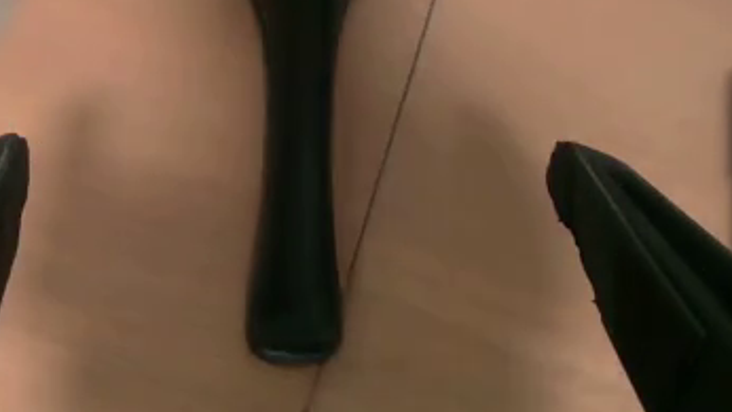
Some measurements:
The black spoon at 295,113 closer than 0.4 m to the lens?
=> yes
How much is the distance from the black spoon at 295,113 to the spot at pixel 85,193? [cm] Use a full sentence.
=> The spot at pixel 85,193 lies at a distance from the black spoon at 295,113 of about 5.9 cm.
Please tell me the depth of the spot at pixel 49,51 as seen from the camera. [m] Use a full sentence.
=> The spot at pixel 49,51 lies at roughly 0.185 m from the camera.
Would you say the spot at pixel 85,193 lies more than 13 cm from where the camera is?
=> yes
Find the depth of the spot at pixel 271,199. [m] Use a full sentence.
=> The camera is separated from the spot at pixel 271,199 by 0.173 m.
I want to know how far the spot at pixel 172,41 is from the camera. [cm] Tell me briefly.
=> The depth of the spot at pixel 172,41 is 19.6 cm.
